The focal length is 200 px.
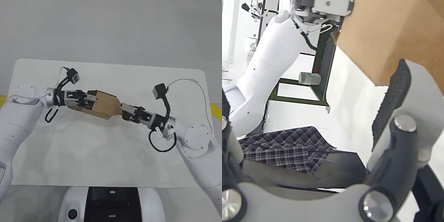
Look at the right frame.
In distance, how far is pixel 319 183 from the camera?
842 mm

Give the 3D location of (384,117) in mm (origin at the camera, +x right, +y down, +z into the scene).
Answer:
(21, 2, 89)

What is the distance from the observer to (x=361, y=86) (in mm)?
513

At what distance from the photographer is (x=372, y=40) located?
0.176 meters

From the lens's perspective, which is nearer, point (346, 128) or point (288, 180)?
point (346, 128)

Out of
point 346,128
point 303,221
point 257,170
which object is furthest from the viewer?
point 257,170

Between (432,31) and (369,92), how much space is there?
32.5cm

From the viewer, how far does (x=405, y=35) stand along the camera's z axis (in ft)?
0.507

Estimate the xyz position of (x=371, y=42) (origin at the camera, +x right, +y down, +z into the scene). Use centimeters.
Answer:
(3.4, -6.2, 17.8)

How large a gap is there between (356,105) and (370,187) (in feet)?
1.559

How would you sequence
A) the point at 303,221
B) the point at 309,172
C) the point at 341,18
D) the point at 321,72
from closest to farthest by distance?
the point at 303,221 < the point at 341,18 < the point at 309,172 < the point at 321,72

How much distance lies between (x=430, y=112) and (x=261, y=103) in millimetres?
447

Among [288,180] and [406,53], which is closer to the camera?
[406,53]

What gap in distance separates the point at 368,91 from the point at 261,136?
56.4 cm

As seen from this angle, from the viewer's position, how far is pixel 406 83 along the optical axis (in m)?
0.092

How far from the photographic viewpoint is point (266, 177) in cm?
74.8

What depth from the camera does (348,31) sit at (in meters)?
0.203

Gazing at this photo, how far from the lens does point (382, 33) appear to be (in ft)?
0.545

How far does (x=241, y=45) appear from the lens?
604.0 cm

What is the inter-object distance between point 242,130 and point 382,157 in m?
0.472

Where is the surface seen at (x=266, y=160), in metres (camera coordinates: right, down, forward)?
(-0.254, 0.185, 0.771)

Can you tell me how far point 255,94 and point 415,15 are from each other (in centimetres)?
39.6

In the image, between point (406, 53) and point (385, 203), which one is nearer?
point (385, 203)
